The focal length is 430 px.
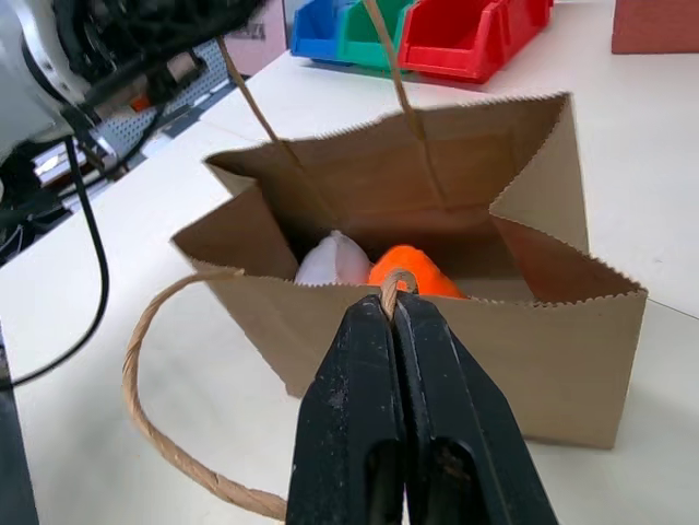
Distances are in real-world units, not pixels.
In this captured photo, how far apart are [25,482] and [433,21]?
59.9cm

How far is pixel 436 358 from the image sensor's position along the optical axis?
0.228ft

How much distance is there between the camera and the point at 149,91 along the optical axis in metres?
0.202

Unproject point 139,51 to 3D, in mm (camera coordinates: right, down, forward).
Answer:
(-88, -91, 184)

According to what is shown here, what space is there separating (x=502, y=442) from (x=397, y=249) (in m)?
0.221

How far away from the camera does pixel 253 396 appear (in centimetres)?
30.4

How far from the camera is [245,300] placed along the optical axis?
204 mm

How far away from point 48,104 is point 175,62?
7.6cm

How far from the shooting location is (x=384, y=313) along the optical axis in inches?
3.39

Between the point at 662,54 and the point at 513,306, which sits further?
the point at 662,54

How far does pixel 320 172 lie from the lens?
0.270 metres

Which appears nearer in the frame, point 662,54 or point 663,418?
point 663,418

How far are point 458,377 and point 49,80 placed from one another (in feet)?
0.741

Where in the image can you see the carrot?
(415, 269)

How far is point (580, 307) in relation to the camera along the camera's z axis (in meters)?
0.130

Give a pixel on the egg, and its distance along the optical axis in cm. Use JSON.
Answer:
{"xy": [333, 260], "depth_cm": 28.7}

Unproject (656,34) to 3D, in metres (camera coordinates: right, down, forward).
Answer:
(0.310, -0.226, 0.422)

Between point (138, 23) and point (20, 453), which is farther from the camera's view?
point (20, 453)

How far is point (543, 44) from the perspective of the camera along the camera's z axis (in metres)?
0.507
